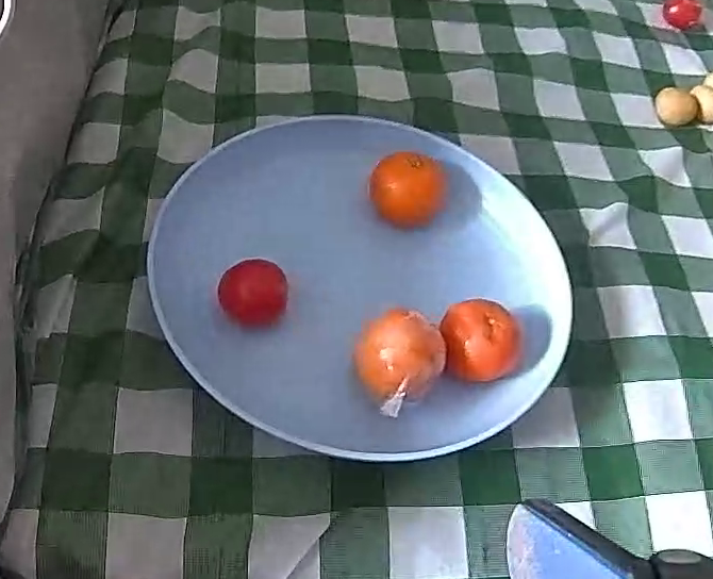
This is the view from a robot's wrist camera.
Input: depth of point (414, 487)
Output: Approx. 32.3 centimeters.
Input: How far does point (691, 350) lie from the point of view of this shot?
Output: Approx. 38.5 centimeters.
Input: camera to point (334, 459) distance pls
Output: Approx. 32.4 centimeters.
Input: What's the range from the camera to point (533, 246)?
Output: Approx. 39.0 centimeters.
Input: Check which of point (479, 43) and point (390, 384) is farther from the camera.
Output: Point (479, 43).
